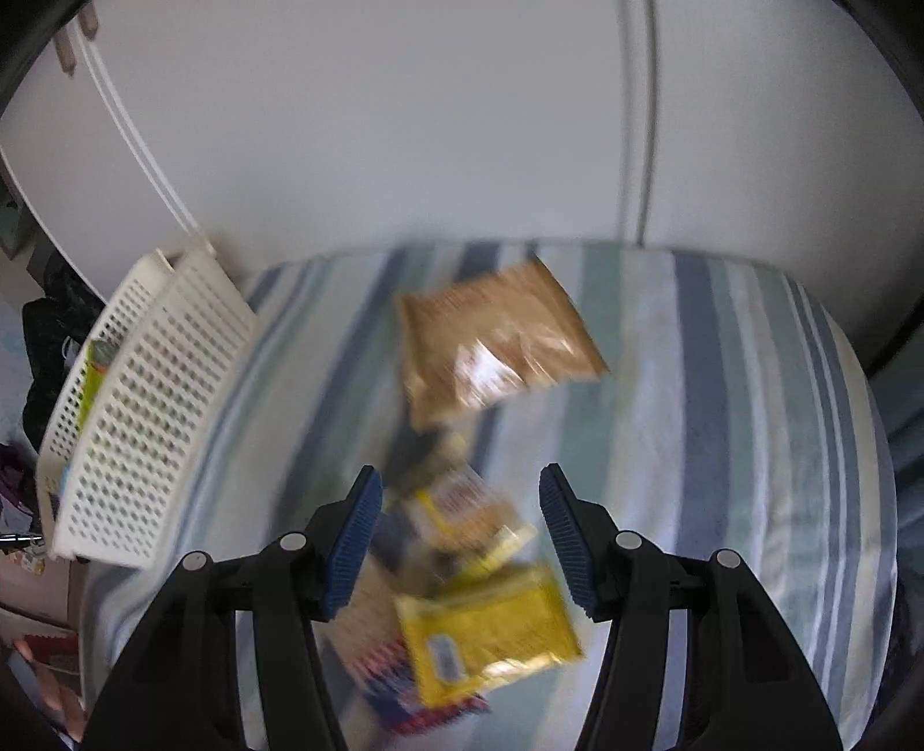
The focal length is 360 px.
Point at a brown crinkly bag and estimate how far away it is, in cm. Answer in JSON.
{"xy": [497, 341], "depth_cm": 17.9}
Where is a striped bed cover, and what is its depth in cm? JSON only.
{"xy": [722, 405], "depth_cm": 17.1}
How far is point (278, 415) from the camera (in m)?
0.231
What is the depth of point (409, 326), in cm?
19.9
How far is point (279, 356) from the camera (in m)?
0.260
